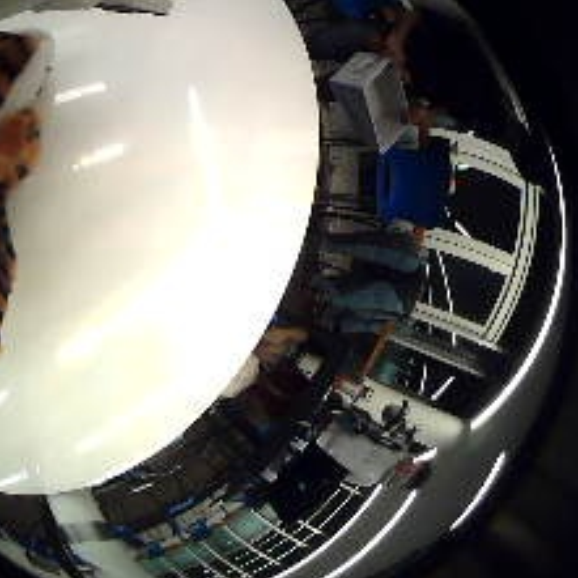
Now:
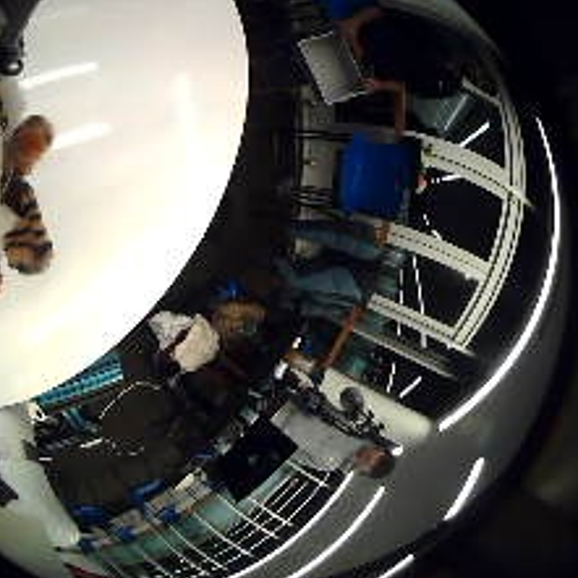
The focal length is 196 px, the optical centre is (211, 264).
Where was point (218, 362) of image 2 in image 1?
[259, 385]
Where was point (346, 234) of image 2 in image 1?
[387, 246]
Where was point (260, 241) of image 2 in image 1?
hidden
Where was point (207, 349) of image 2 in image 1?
[248, 373]
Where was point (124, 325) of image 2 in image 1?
[201, 408]
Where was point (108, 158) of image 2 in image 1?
[187, 228]
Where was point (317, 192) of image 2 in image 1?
[345, 199]
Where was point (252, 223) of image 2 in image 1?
hidden
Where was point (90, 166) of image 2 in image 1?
[162, 244]
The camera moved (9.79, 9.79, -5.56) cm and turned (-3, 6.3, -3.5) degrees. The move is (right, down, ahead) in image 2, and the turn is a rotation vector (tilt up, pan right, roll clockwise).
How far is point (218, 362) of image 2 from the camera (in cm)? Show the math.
In image 1: (259, 385)
Lens distortion: too large to triangulate
Estimated depth: about 165.6 cm
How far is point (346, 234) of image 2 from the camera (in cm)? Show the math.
In image 1: (387, 246)
Lens distortion: too large to triangulate
Estimated depth: about 105.5 cm
